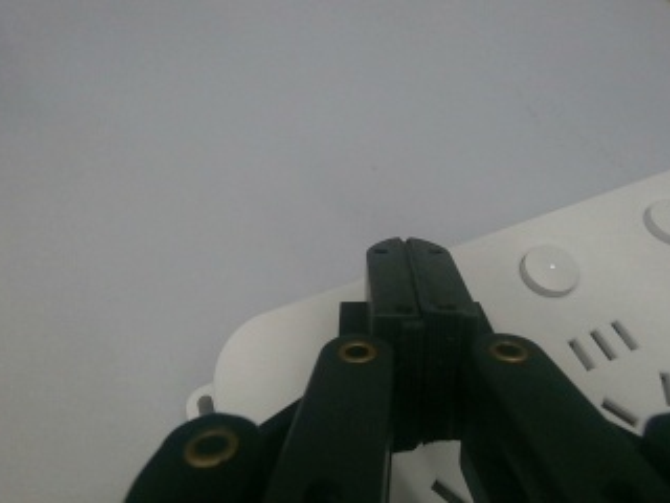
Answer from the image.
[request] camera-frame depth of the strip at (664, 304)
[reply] 4.5 inches
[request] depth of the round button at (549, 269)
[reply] 4.6 inches
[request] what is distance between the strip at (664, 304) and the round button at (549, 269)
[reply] 1.2 inches
